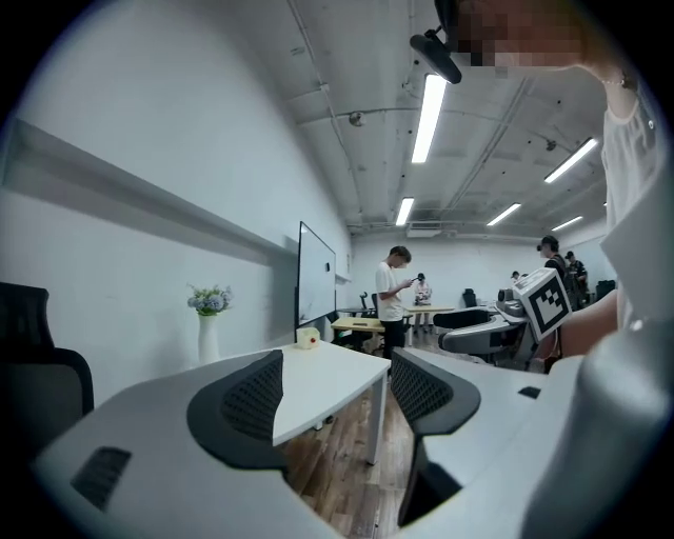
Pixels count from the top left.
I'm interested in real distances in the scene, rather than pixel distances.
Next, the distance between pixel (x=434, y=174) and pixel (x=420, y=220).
~179.3 centimetres
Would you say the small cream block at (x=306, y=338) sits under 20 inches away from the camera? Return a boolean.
False
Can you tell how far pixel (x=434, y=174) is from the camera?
~283.8 centimetres
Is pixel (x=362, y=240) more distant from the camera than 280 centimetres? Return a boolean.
True
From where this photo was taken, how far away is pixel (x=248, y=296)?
~112.7 centimetres
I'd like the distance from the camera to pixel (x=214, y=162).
~64.5 centimetres
